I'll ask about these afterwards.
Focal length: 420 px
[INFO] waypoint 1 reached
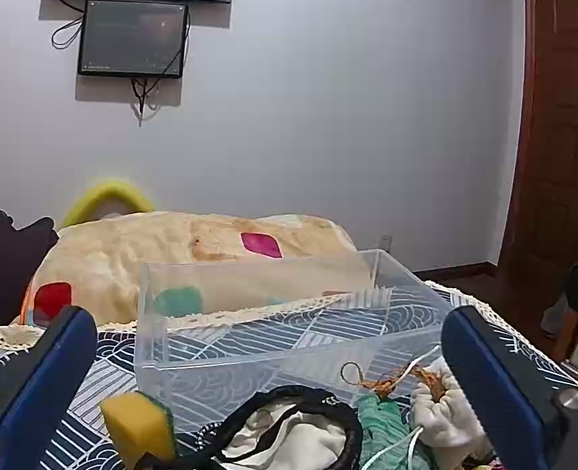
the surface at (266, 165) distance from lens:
1.722 m.
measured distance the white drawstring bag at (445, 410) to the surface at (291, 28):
1.658 m.
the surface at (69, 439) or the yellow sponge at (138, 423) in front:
The yellow sponge at (138, 423).
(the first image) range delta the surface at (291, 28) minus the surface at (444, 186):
-0.545 m.
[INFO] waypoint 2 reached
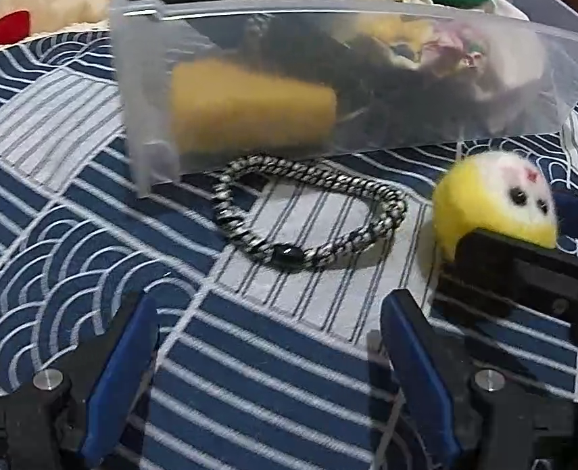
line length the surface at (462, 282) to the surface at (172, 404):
0.111 m.
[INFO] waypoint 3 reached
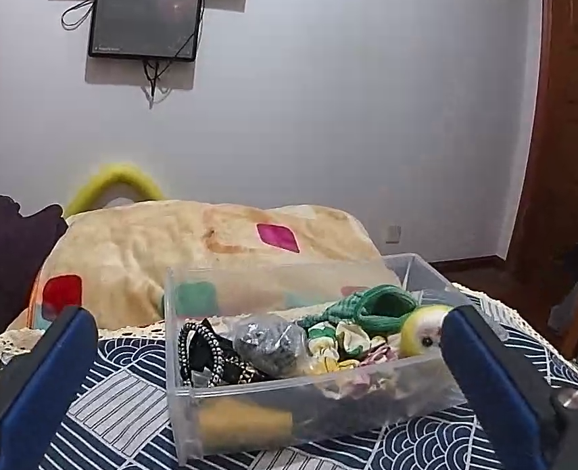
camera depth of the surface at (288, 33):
1.523 m.
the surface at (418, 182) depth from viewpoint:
1.998 m.
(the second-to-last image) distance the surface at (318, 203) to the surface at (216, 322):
0.063 m.
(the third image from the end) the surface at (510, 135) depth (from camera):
2.200 m.
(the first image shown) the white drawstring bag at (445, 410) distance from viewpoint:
0.231 m.
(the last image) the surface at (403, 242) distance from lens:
2.097 m.
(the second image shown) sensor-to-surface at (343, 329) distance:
0.136 m.
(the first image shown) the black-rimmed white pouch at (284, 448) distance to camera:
0.227 m.
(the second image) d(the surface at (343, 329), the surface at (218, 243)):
0.053 m.
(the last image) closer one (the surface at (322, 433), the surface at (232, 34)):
The surface at (322, 433).
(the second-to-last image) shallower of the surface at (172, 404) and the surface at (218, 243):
The surface at (172, 404).
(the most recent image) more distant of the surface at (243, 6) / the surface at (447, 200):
The surface at (447, 200).
